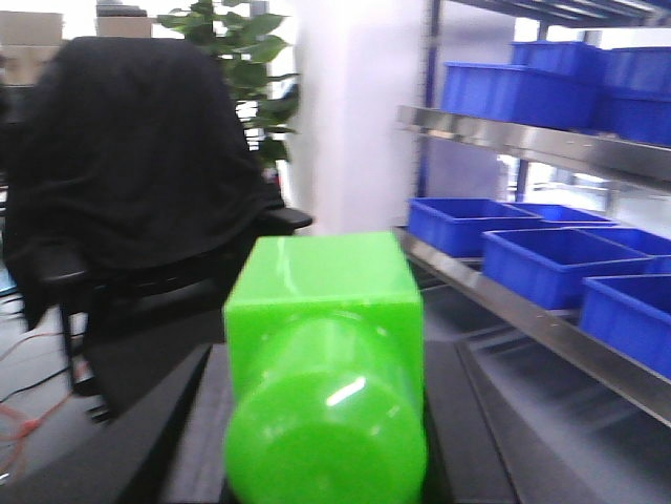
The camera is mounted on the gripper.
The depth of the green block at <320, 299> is 0.3 ft.
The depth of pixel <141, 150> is 4.4 ft.
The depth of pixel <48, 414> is 5.5 ft.
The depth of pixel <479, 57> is 7.7 ft.
